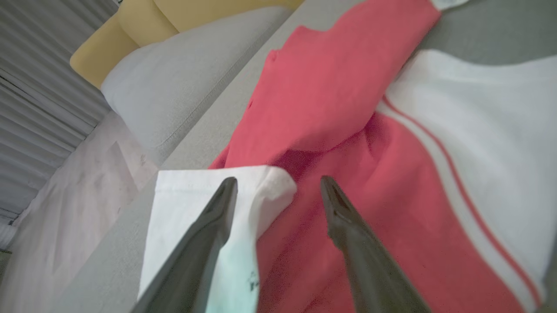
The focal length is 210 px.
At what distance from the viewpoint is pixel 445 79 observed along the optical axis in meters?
0.15

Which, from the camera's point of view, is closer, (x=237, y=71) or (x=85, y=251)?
(x=237, y=71)

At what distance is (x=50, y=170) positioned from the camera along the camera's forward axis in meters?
2.62

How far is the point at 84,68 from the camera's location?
1.92 meters

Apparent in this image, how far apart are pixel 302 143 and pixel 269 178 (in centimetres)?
2.8

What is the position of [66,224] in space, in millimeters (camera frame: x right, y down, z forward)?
(-1518, 419, 1450)

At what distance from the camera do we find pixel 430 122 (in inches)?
5.48

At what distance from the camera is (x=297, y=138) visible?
12.1 centimetres

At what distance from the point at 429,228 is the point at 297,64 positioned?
0.16m

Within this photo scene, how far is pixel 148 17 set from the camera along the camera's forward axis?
1.32m

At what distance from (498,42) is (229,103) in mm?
281

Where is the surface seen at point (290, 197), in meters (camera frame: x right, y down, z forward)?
(0.007, 0.018, 0.122)

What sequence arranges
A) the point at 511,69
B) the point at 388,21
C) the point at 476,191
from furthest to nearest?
the point at 388,21 → the point at 511,69 → the point at 476,191

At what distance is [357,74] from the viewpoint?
0.14 metres

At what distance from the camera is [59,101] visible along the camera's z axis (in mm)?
2472

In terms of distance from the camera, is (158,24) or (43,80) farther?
(43,80)

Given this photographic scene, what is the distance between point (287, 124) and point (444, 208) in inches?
3.81

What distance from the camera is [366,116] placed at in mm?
129

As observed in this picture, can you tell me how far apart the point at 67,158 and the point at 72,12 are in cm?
177.2

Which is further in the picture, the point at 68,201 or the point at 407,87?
the point at 68,201

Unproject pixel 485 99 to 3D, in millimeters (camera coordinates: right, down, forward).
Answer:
(134, -43, 131)

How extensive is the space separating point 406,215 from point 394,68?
0.10 meters

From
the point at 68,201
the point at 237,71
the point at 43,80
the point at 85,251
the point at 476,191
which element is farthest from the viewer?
the point at 43,80
